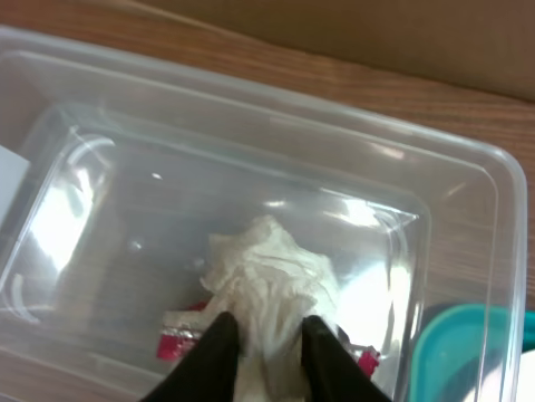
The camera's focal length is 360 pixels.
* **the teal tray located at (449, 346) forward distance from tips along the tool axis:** 4 inches
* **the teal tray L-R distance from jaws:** 5 inches right
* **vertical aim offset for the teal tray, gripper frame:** 5 inches down
